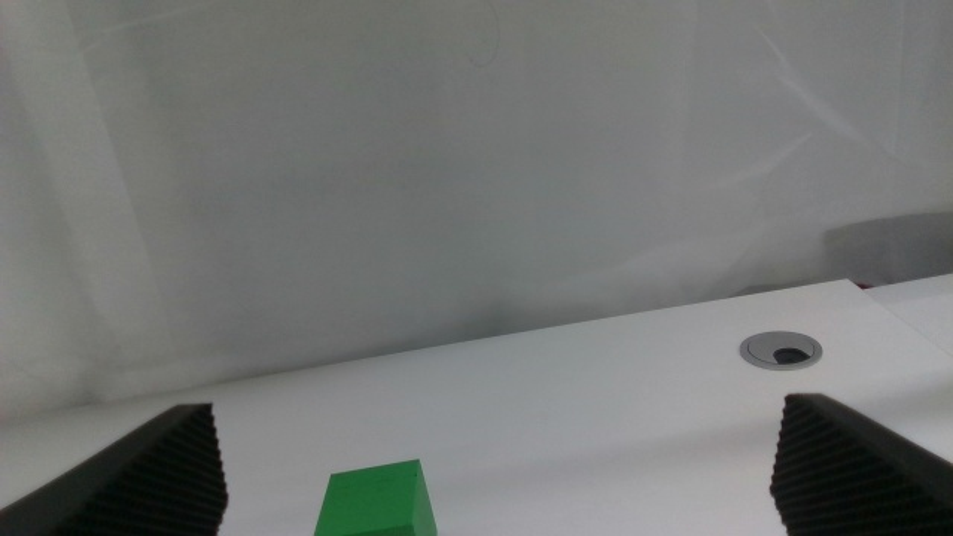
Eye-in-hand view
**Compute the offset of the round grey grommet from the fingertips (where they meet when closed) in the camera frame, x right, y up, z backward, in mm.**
[224, -27, -385]

